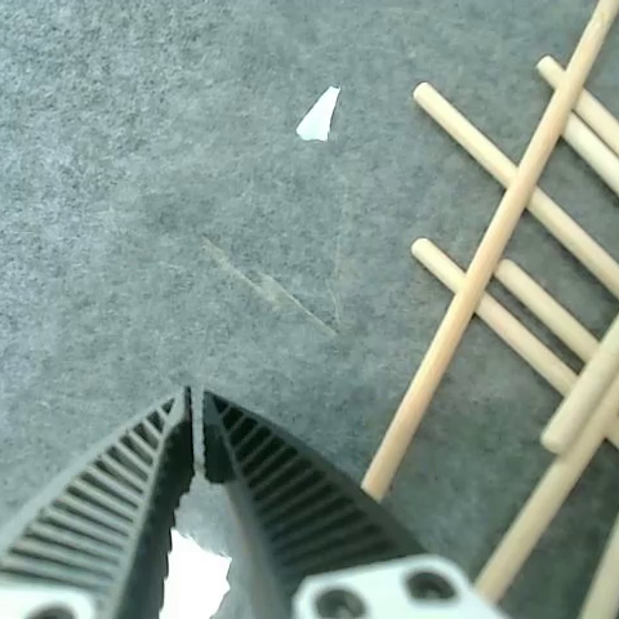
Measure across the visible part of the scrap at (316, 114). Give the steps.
Real size ≈ 1.3 cm
Edge pixels: (310, 140), (322, 93)
Size in pixels = √((322 - 310)² + (140 - 93)²) = 49 px
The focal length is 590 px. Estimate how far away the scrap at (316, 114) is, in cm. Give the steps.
Depth = focal length · real size / size in pixels = 590 · 1.3 / 49 = 15.7 cm
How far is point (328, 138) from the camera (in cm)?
14.8
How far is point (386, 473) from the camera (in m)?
0.132
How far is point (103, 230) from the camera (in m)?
0.151
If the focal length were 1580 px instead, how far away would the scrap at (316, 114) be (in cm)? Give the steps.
Depth = focal length · real size / size in pixels = 1580 · 1.3 / 49 = 41.9 cm
